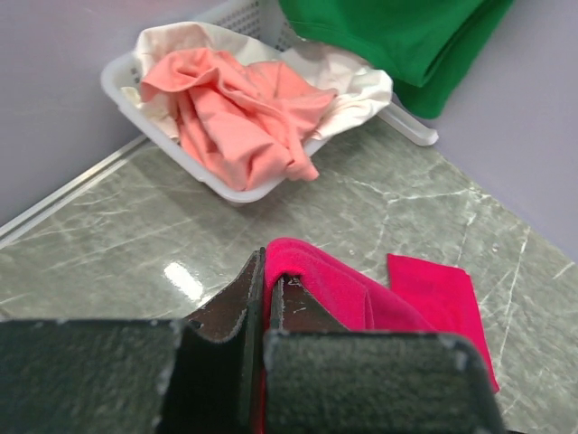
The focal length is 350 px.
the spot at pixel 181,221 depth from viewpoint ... 48.3 centimetres
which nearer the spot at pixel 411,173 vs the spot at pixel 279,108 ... The spot at pixel 279,108
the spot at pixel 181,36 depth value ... 47.7 centimetres
